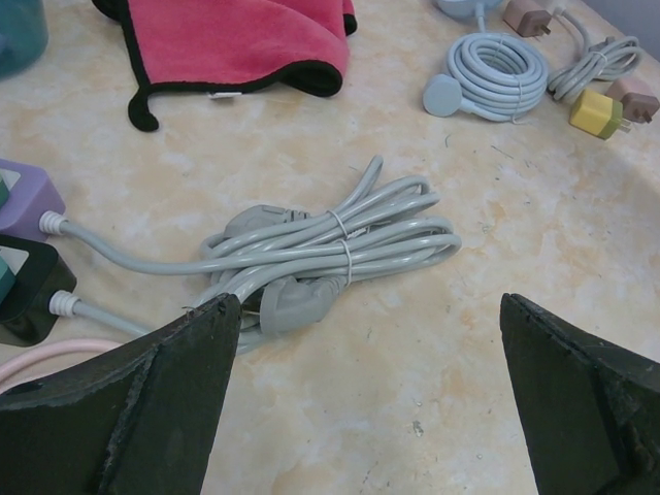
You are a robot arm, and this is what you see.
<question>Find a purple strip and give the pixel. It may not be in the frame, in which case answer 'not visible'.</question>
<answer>x=28, y=202</answer>
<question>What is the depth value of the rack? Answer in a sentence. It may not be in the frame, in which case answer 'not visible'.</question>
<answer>not visible</answer>
